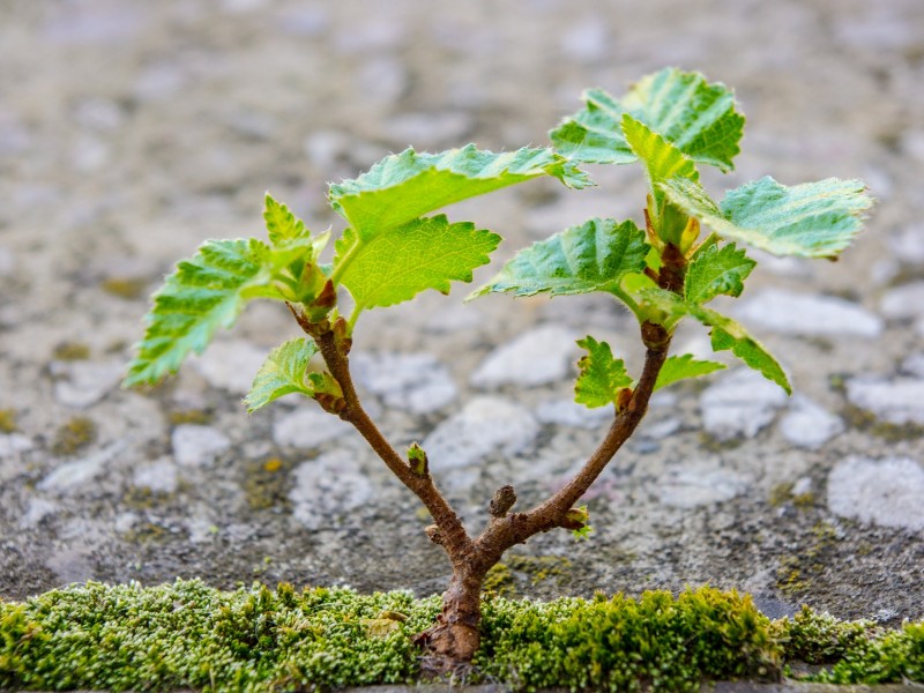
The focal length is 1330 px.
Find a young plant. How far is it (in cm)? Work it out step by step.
Location: (546, 266)
Edge pixels: (125, 381), (858, 185)
Span in pixels = √((858 − 125)² + (381 − 185)²) = 759 px
True span ≈ 10.2 cm
Depth = focal length × true span ÷ span in pixels = 1330 × 10.2 ÷ 759 = 17.9 cm
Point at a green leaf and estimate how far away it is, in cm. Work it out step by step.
Location: (440, 181)
Edge pixels: (332, 202), (572, 163)
Span in pixels = √((572 − 332)² + (202 − 163)²) = 243 px
True span ≈ 3.1 cm
Depth = focal length × true span ÷ span in pixels = 1330 × 3.1 ÷ 243 = 17.0 cm
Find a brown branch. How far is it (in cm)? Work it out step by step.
Location: (380, 444)
Edge pixels: (295, 312), (463, 557)
Span in pixels = √((463 − 295)² + (557 − 312)²) = 297 px
True span ≈ 4.2 cm
Depth = focal length × true span ÷ span in pixels = 1330 × 4.2 ÷ 297 = 18.8 cm
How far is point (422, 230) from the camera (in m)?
0.180
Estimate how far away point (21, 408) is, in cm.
27.0
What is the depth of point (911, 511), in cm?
22.3
